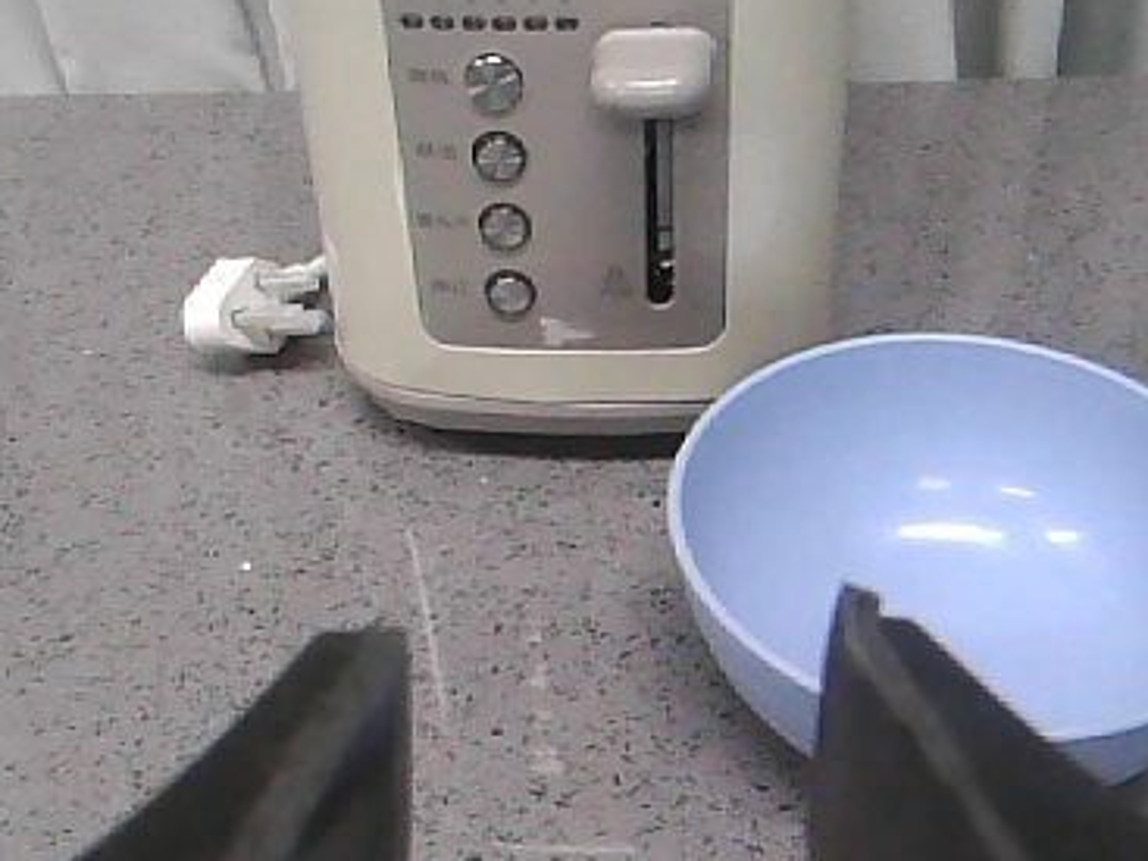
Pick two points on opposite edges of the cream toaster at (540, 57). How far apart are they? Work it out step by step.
Physical span ≈ 13.7 cm
Opposite edges: (295, 57), (846, 57)
Apparent span = 846 - 295 = 551 px
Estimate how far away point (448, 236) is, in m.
0.397
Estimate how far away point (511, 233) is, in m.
0.392
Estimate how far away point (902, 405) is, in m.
0.398
